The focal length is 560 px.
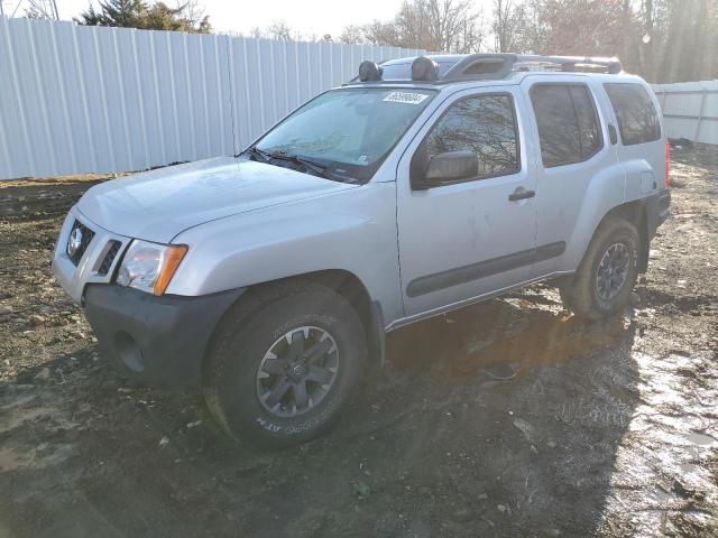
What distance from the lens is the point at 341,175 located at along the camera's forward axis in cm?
310

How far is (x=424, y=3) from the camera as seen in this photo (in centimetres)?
3238

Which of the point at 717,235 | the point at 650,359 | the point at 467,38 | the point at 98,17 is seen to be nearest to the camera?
the point at 650,359

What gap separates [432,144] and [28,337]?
3186 mm

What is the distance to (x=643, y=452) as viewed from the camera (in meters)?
2.93

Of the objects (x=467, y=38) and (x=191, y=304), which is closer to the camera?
(x=191, y=304)

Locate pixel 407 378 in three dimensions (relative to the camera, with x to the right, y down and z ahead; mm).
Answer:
(320, 718, 3648)

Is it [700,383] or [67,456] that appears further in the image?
[700,383]

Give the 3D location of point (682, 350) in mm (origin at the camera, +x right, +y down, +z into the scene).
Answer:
(2382, 599, 4094)

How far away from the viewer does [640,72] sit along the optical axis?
1155 inches

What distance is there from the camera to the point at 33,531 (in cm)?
233

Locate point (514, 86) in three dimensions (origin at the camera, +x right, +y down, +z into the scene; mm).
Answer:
(1033, -1213, 3699)

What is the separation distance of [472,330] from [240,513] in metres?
2.44

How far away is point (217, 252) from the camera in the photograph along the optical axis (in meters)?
2.44

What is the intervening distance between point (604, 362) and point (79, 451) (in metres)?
3.33

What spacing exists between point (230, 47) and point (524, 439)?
9.44 metres

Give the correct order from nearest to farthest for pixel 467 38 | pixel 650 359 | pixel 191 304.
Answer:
1. pixel 191 304
2. pixel 650 359
3. pixel 467 38

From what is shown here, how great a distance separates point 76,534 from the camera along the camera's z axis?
7.63 feet

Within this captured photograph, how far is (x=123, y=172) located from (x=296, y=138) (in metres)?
7.11

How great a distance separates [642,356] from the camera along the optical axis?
13.1ft

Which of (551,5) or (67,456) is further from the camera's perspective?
(551,5)

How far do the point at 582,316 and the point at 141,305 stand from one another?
3401 mm

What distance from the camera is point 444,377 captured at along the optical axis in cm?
367
